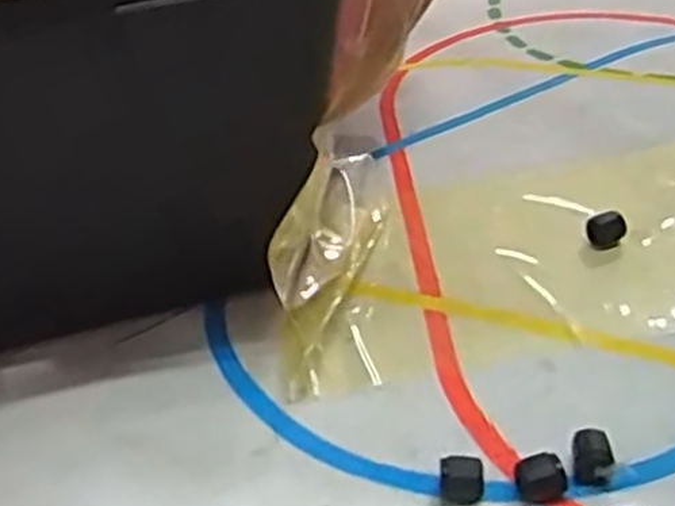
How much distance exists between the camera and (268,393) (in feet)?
0.47

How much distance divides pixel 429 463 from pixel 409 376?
0.02 metres

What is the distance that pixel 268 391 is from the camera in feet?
0.47

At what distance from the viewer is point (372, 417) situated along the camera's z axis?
0.456 ft

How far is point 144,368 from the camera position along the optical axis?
15.3cm

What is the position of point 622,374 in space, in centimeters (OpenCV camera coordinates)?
(4.4, 1.9, 14.2)

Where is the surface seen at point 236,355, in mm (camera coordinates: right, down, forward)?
(-17, 17, 153)

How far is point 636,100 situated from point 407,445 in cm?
12.2

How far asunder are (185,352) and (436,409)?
44 mm

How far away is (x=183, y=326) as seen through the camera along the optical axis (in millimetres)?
161

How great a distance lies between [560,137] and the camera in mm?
208

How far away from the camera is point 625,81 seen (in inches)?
8.85

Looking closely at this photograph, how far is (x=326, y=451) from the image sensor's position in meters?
0.14

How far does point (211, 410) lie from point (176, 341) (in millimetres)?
20

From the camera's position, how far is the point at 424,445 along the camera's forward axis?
133 millimetres

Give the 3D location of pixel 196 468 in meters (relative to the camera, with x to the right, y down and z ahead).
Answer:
(-0.020, 0.031, 0.133)
